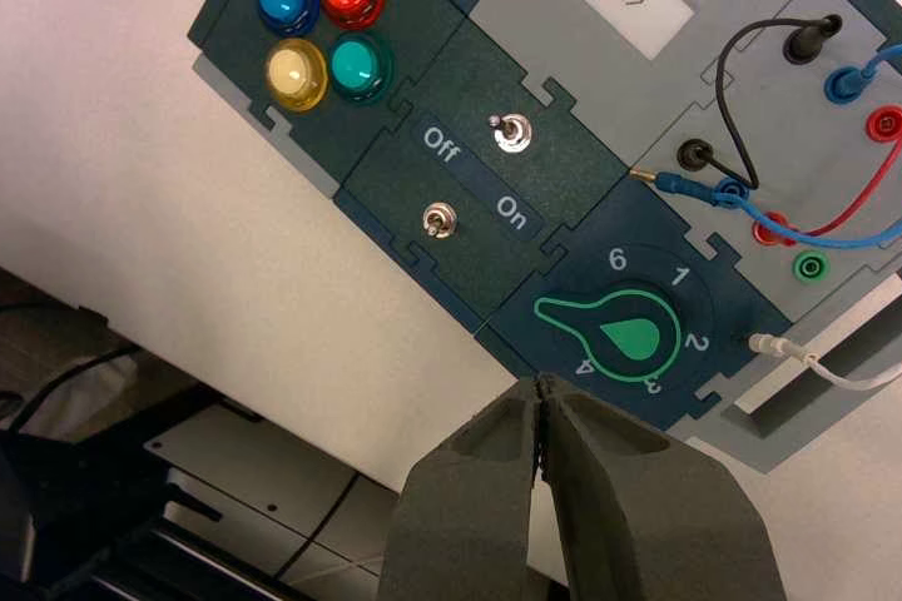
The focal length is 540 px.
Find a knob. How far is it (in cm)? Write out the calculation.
Position in the image: (623, 331)
Edges: (605, 295), (613, 378)
Apparent size = sqrt((613 - 605)^2 + (378 - 295)^2) = 83 px
True size ≈ 3.9 cm
Depth = focal length * true size / apparent size = 540 * 3.9 / 83 = 25.4 cm
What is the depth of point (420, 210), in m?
0.266
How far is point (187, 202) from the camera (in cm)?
39.5
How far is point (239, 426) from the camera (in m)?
0.633
